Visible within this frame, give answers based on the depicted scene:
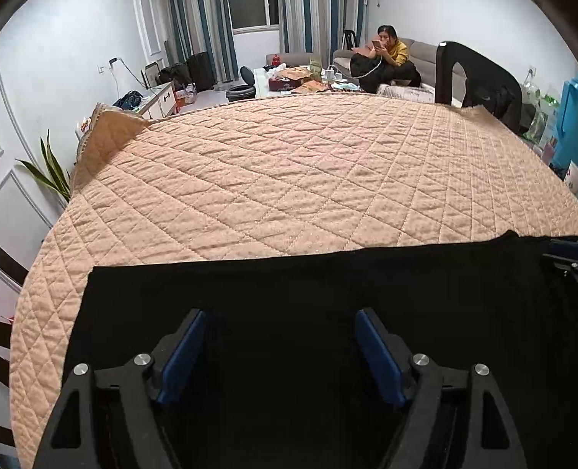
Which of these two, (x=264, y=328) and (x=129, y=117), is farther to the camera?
(x=129, y=117)

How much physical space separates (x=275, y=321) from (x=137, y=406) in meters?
0.086

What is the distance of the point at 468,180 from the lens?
0.201 m

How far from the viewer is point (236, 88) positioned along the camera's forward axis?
179.9 cm

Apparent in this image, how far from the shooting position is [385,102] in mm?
336

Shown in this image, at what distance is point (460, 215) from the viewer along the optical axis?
0.167 meters

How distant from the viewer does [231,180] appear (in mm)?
197

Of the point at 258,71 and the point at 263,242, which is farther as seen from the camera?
the point at 258,71

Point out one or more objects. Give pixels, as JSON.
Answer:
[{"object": "person", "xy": [388, 48]}]

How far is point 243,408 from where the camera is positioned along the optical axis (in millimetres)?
90

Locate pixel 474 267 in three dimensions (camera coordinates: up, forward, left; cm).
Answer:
(-2.2, 13.4, -13.9)

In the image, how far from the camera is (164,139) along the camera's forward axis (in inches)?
10.65

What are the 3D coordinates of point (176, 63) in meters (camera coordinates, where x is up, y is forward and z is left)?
(2.709, 2.641, 1.703)

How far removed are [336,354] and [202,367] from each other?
0.230ft

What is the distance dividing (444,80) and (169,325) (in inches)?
24.92

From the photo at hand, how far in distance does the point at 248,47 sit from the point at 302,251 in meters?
4.088

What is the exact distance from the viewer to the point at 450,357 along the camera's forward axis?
98 millimetres

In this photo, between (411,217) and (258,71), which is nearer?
(411,217)
